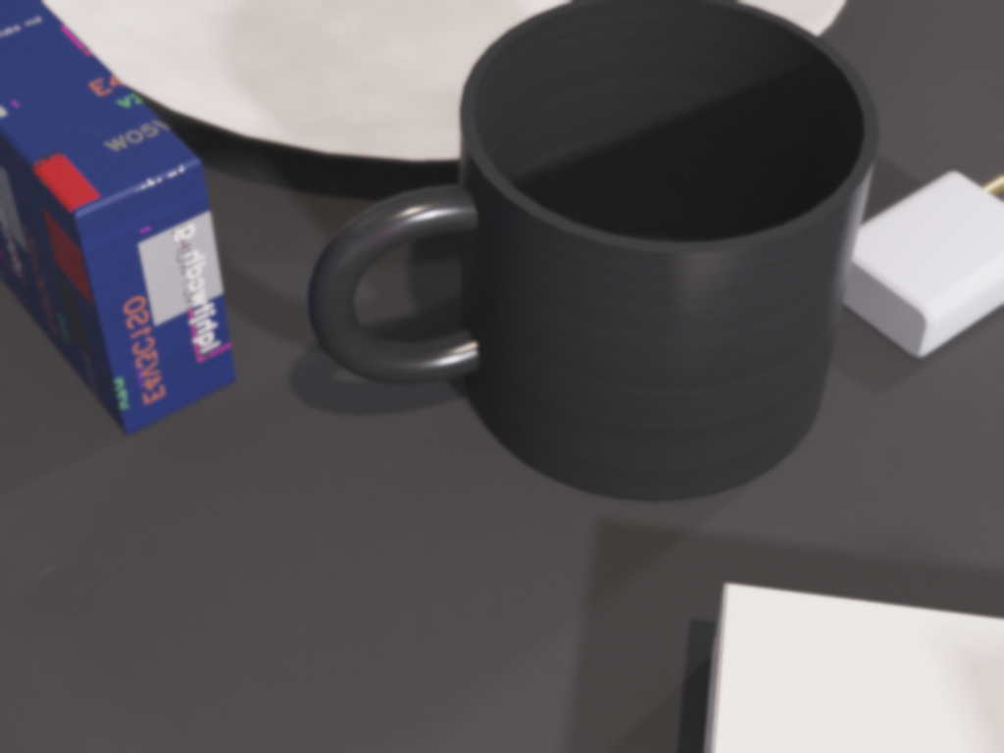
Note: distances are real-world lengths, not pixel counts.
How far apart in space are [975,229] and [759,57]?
0.253 ft

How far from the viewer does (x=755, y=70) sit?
389mm

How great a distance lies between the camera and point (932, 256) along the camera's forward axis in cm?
41.3

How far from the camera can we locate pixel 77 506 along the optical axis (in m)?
0.380

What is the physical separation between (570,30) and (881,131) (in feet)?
0.416

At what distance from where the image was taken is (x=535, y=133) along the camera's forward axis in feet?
1.310

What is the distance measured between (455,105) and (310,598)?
163 millimetres

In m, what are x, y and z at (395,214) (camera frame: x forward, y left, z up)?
(0.346, 0.022, 0.033)

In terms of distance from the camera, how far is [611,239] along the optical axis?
0.328 m

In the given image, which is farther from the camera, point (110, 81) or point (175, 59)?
point (175, 59)

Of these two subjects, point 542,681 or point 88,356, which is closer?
point 542,681

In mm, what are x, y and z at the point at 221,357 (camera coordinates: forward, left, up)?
(397, 66, 4)

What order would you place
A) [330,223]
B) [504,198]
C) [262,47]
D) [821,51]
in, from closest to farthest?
[504,198] < [821,51] < [330,223] < [262,47]

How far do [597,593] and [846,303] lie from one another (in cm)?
11.0

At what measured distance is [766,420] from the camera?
0.371 meters

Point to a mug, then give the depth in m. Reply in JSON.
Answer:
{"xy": [623, 316], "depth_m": 0.340}

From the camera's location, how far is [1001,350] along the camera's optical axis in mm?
415

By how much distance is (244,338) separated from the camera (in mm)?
415
